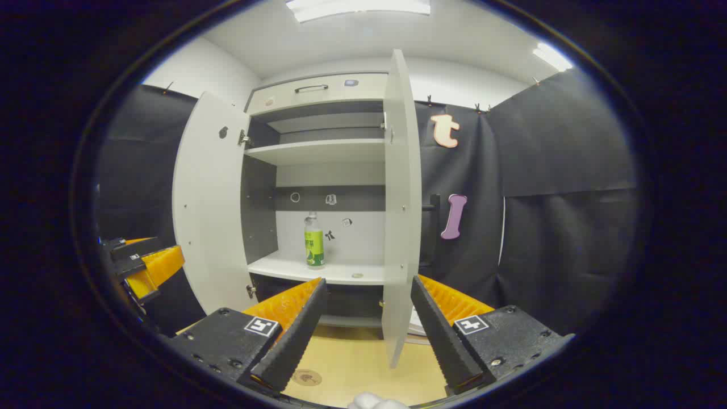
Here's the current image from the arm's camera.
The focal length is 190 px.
(1) Tell me how far into the scene the surface at x=497, y=250 sits, measured from the camera. [centimetres]
Solution: 85.8 cm
(2) Tell me how far into the scene the surface at x=410, y=105 sits, measured from the camera. [centimetres]
Solution: 19.8 cm
(3) Tell me how far into the scene the surface at x=460, y=321 sits, measured from the camera. [centimetres]
Solution: 6.7 cm
(4) Tell me how far into the scene the surface at x=438, y=192 sits, measured from the camera. [centimetres]
Solution: 87.4 cm
(5) Tell me how far into the scene the surface at x=321, y=125 sits, measured from the camera. [centimetres]
Solution: 62.1 cm
(6) Tell me how far into the scene the surface at x=465, y=221 sits, measured from the camera. [centimetres]
Solution: 87.3 cm
(7) Taking 34 cm as the threshold, is the surface at x=362, y=278 beyond it from the camera? Write 1 for yes and 0 for no.
Solution: 1
(8) Please compute the straight-line distance between the surface at x=410, y=105 and the surface at x=438, y=192. [centimetres]
Solution: 75.1 cm
